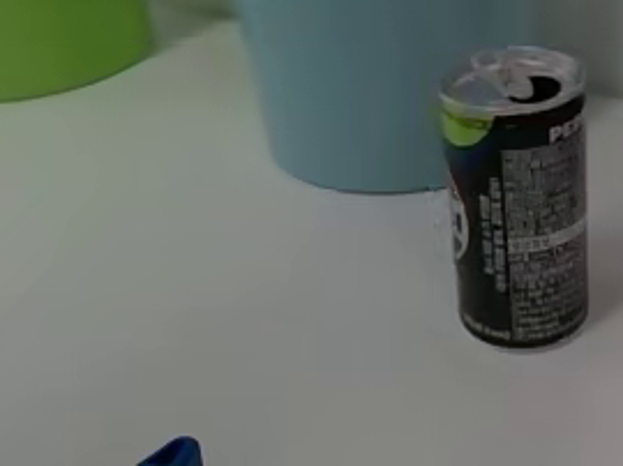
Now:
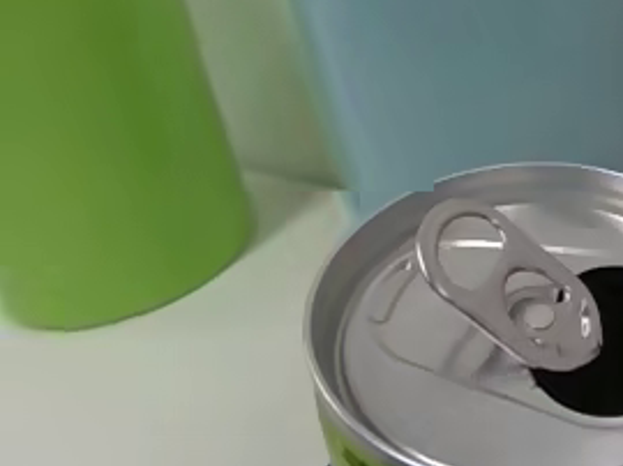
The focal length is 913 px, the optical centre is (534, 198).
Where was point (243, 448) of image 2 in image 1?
[135, 176]
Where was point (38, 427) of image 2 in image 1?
out of view
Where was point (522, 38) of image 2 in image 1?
out of view
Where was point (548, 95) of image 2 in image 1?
out of view
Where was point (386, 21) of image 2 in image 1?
out of view
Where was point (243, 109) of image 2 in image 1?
out of view
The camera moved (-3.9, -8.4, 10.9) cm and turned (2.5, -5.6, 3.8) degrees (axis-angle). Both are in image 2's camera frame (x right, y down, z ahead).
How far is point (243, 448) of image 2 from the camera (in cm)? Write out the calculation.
Same point in image 1: (135, 176)
Lens distortion: small
With the camera's turn undone = (135, 176) rotated by (-2.5, 5.6, -3.8) degrees = (238, 239)
Disparity in y = 239 − 448 = -209 px
Pixels from centre = 239 − 198 = 41 px
Depth = (focal length × move down − pixels from centre × move ahead) / disparity = (913 × (-8.4) − 41 × 10.9) / (-209) = (-7669.2 − 446.9) / (-209) = -8116.1 / (-209) = 38.8 cm
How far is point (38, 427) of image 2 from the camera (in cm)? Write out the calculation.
Same point in image 1: out of view, so can't triangulate
Depth ≈ 41.5 cm
